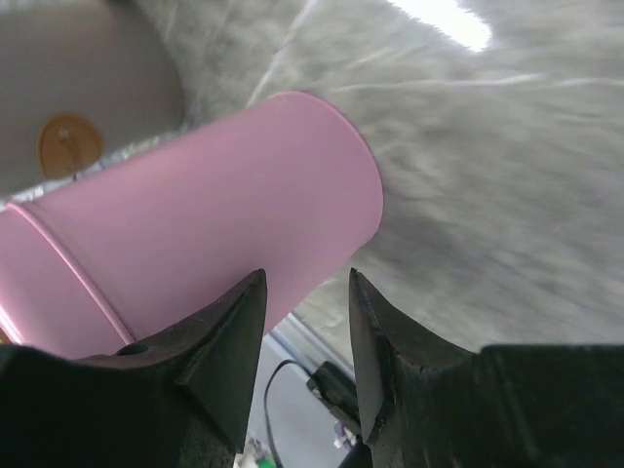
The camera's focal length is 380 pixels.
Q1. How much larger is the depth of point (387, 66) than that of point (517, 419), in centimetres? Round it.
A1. 14

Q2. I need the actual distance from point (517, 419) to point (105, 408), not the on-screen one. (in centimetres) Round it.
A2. 5

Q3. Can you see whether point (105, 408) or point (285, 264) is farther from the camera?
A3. point (285, 264)

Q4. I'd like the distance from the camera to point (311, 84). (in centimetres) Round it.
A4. 20

